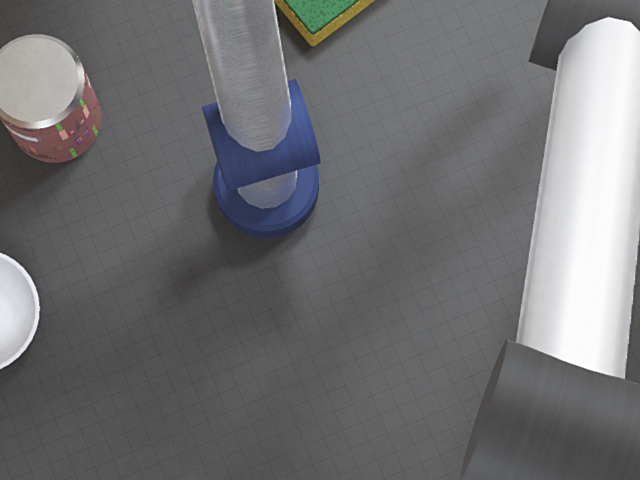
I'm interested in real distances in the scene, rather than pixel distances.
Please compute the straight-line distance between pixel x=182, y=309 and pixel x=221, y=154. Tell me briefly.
About 0.2m.
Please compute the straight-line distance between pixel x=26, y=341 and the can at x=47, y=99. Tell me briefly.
About 0.2m.
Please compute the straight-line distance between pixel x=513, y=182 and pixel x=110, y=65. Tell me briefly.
About 0.3m.
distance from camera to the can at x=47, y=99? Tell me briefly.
Roughly 1.2m from the viewpoint.
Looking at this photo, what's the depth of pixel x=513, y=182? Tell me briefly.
Roughly 1.3m.
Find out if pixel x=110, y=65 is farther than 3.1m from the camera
No
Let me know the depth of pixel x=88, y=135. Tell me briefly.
1.3m.
